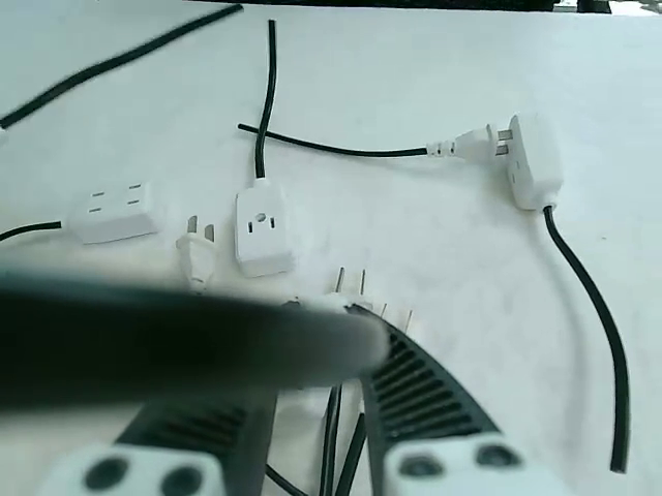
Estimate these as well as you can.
**Question:** Teleop here, how wide is the white plug seen at column 265, row 252 so I can set the jaws?
A) 0.6 in
B) 1.1 in
C) 0.3 in
**Answer:** B

**Question:** How long does the white plug seen at column 265, row 252 measure from end to end?
A) 2.0 in
B) 1.3 in
C) 3.0 in
**Answer:** A

